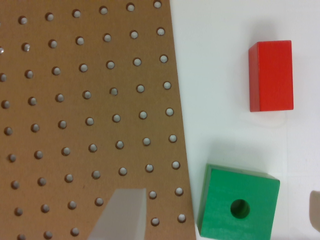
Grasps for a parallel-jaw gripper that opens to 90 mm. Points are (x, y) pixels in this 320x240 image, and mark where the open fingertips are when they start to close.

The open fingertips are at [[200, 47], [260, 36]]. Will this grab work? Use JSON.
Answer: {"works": false, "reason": "finger_hits_object"}

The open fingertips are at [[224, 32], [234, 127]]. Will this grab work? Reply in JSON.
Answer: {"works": false, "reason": "misses"}

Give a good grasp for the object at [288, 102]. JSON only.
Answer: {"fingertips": [[238, 80], [295, 77]]}

